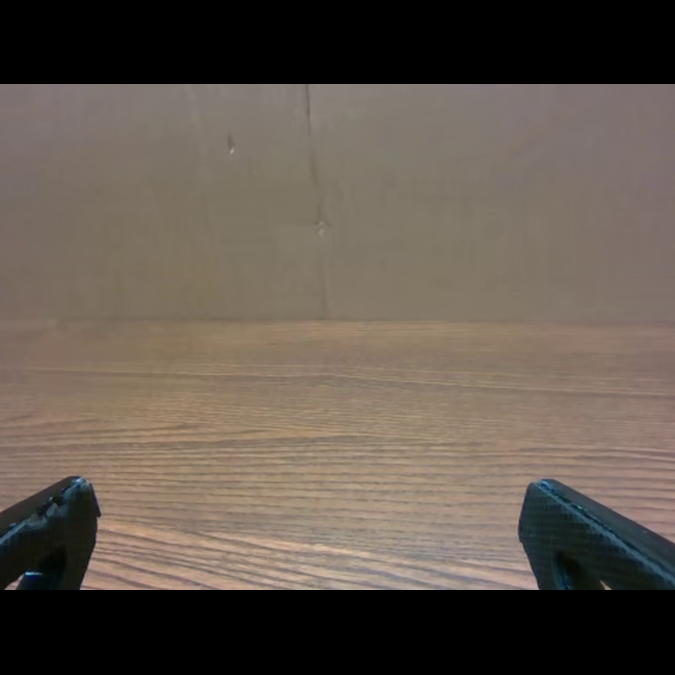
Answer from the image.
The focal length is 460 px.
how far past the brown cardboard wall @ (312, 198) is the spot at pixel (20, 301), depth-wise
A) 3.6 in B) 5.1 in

B) 5.1 in

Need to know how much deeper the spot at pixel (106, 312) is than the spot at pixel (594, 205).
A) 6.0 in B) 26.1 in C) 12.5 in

A) 6.0 in

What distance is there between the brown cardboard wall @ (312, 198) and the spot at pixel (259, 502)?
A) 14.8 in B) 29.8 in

A) 14.8 in

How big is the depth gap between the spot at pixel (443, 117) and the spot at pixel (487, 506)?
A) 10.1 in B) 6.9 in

B) 6.9 in

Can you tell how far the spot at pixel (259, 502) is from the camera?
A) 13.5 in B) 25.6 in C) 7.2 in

A) 13.5 in

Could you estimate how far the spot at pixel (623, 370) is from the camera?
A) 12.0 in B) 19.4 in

B) 19.4 in

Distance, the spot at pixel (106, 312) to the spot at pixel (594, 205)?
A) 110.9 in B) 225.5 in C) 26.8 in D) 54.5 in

C) 26.8 in

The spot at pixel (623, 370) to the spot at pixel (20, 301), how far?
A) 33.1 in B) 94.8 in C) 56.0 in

A) 33.1 in

